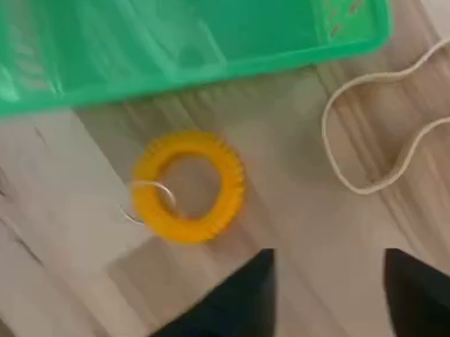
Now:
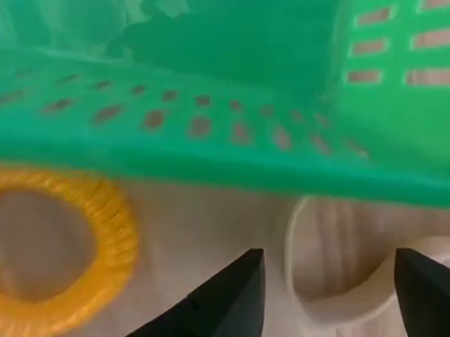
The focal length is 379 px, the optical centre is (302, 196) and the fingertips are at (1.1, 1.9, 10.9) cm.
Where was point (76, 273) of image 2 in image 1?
[214, 197]
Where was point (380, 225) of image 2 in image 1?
[390, 127]
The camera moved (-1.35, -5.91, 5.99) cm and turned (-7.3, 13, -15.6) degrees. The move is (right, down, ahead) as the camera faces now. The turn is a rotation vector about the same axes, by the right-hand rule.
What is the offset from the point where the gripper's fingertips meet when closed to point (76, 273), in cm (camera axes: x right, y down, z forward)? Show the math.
In image 1: (214, 197)
Lens distortion: small
With the camera's turn undone = (214, 197) rotated by (7.3, -13, 15.6) degrees = (126, 108)
Disparity in y = 108 - 273 = -165 px
Pixels from centre = 108 - 196 = -88 px
Depth = (focal length × move down - pixels from centre × move ahead) / disparity = (379 × (-5.91) - (-88) × 5.99) / (-165) = (-2239.89 - (-527.12)) / (-165) = -1712.77 / (-165) = 10.4 cm
Right of the camera = (x - centre x) × depth / focal length = (76 - 302) × 10.4 / 379 = -6.2 cm
Down from the camera = (y - centre y) × depth / focal length = (273 - 196) × 10.4 / 379 = 2.1 cm
Offset = (right, down, depth) - fingertips = (-6.2, 2.1, 10.4) - (1.1, 1.9, 10.9) = (-7.3, 0.2, -0.5) cm
Between the fingers? no
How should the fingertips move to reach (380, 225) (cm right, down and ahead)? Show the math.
In image 1: (390, 127)
Lens distortion: small
With the camera's turn undone = (390, 127) rotated by (7.3, -13, 15.6) degrees = (326, 94)
Disparity in y = 94 - 225 = -131 px
Pixels from centre = 94 - 196 = -102 px
Depth = (focal length × move down - pixels from centre × move ahead) / disparity = (379 × (-5.91) - (-102) × 5.99) / (-131) = (-2239.89 - (-610.98)) / (-131) = -1628.91 / (-131) = 12.4 cm
Right of the camera = (x - centre x) × depth / focal length = (380 - 302) × 12.4 / 379 = 2.6 cm
Down from the camera = (y - centre y) × depth / focal length = (225 - 196) × 12.4 / 379 = 0.9 cm
Offset = (right, down, depth) - fingertips = (2.6, 0.9, 12.4) - (1.1, 1.9, 10.9) = (1.5, -1.0, 1.5) cm
Between the fingers? no
